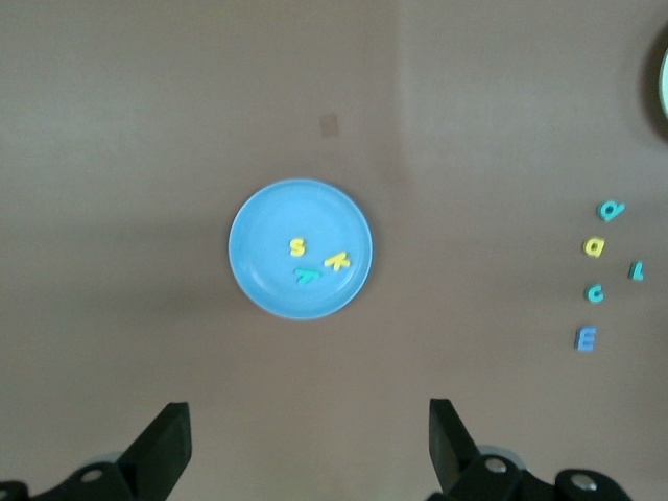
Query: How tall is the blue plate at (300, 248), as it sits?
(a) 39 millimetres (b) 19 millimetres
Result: (b)
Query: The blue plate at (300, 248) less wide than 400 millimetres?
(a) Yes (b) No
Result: (a)
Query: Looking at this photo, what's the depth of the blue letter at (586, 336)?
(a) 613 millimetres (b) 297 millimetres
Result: (a)
